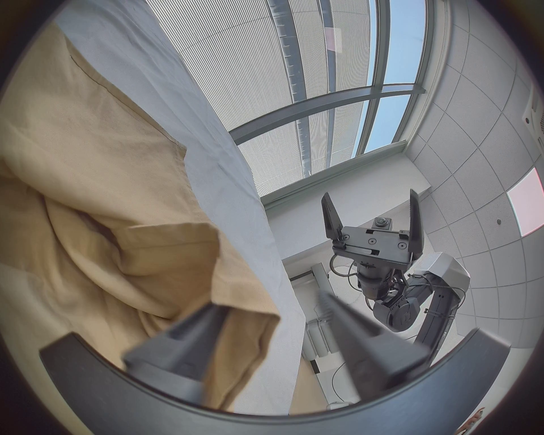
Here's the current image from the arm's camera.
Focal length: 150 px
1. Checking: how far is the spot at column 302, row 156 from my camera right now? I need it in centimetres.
163.9 cm
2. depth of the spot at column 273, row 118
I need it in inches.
44.8 in
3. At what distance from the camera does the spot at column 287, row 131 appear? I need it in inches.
50.4 in
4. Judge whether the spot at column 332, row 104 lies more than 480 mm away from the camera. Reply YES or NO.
YES
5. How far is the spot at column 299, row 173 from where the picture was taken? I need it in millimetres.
1893 mm
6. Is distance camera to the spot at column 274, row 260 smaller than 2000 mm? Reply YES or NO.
YES
